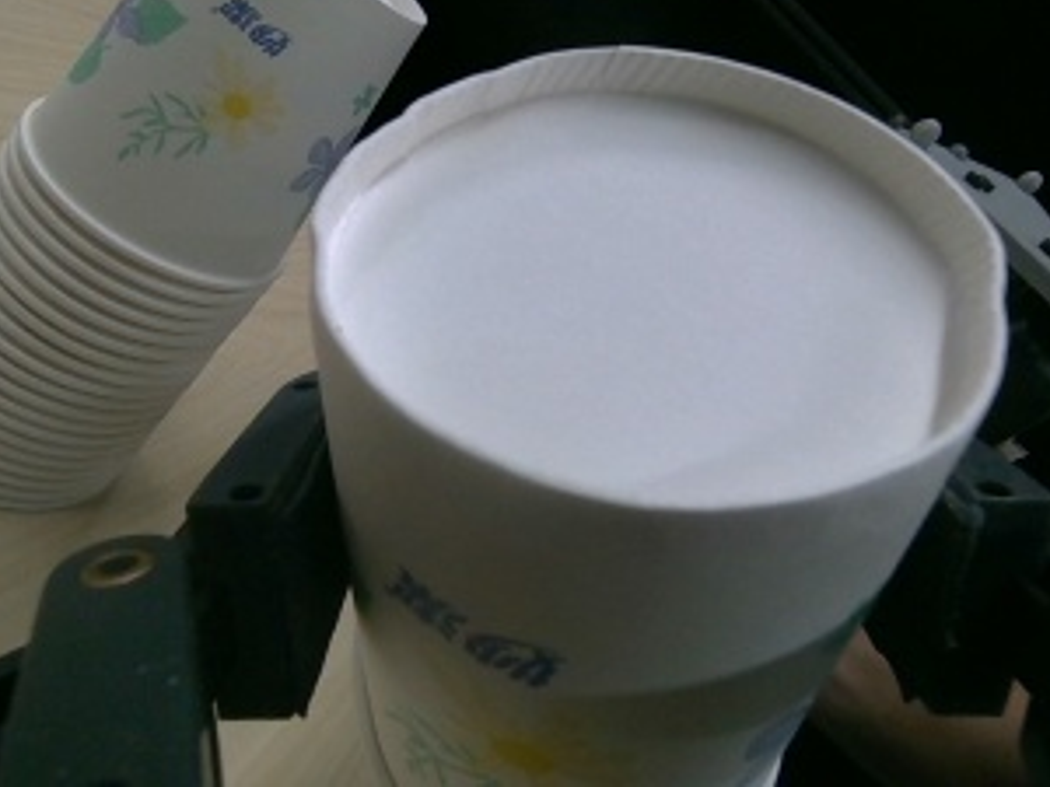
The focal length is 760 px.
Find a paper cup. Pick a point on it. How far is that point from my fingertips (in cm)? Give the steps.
Where the fingertips would meet: at (576, 418), depth: about 11.4 cm
Paper cup: at (663, 274), depth: about 6.7 cm
Ahead = object depth - fingertip depth = 6.7 - 11.4 = -4.7 cm
Right of the fingertips: about 0.4 cm
Down from the fingertips: about -1.6 cm
Distance = sqrt(ahead^2 + right^2 + down^2) = sqrt((-4.7)^2 + 0.4^2 + (-1.6)^2) = 5.0 cm
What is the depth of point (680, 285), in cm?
6.6
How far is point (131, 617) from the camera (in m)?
0.061
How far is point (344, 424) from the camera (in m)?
0.063
